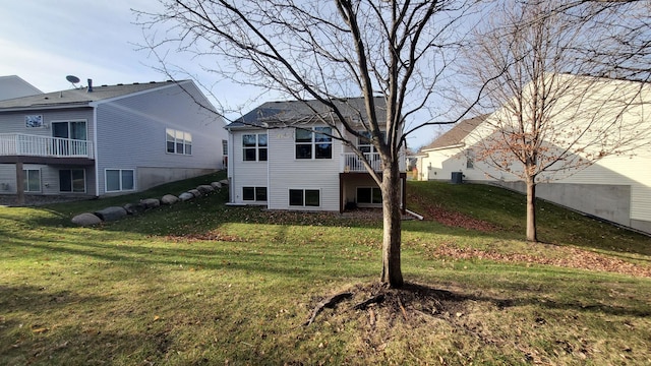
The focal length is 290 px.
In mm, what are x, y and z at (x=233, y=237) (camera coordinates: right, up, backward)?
(-3298, -1949, -10242)

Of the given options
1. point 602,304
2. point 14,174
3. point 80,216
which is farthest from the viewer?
point 14,174

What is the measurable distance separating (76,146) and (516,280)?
2037cm

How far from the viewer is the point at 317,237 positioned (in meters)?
10.3

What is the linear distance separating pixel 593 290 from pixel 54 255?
1130cm

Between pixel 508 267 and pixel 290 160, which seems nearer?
pixel 508 267

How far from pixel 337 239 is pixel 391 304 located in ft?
20.5

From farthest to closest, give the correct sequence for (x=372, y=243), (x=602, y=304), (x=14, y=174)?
(x=14, y=174) > (x=372, y=243) > (x=602, y=304)

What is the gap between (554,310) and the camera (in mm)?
3693

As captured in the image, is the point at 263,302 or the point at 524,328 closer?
the point at 524,328

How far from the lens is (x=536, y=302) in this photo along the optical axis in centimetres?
394

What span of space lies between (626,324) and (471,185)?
1933 cm

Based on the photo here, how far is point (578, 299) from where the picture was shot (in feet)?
13.4

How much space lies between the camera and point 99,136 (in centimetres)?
1583

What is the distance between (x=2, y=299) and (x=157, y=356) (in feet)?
11.5

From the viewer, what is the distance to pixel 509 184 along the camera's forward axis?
20.7 meters

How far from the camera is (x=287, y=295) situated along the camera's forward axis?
4438mm

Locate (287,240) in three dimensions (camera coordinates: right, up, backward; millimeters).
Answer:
(-1330, -2004, -9969)

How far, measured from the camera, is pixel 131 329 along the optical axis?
3477 mm

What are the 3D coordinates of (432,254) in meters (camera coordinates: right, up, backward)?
(3.10, -2.07, -8.25)

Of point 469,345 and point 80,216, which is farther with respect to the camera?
point 80,216

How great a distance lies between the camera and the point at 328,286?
187 inches

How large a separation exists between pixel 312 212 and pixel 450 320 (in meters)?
10.9
